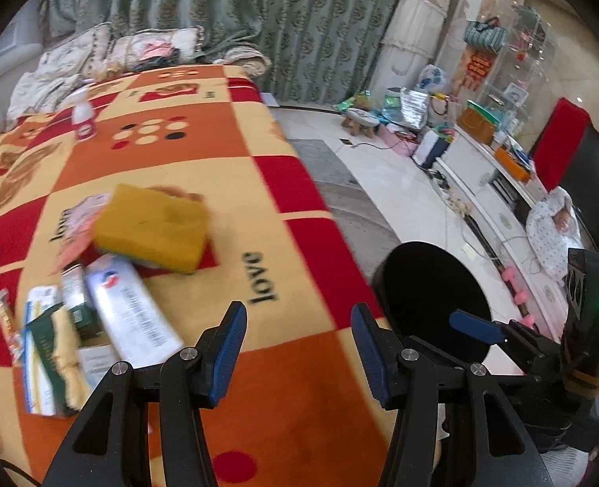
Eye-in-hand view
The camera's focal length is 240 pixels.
How far away from the viewer does the white flat packet seen at (134, 310) sit?
Answer:
About 15.1 cm
Looking at this photo, is point (216, 83) or the checked blanket seen at (262, 237) farther from where the picture was taken?
Answer:
Point (216, 83)
Looking at this photo, is point (408, 157) farther from the camera than the yellow sponge seen at (154, 227)?
Answer:
Yes
Is point (418, 146) more than 350 cm from where the picture was taken?
Answer:
No
Less than 200 cm from the camera: is that where point (462, 222) is?
Answer:
Yes
How far does the camera sit from point (467, 374)?
Answer:
About 6.2 cm
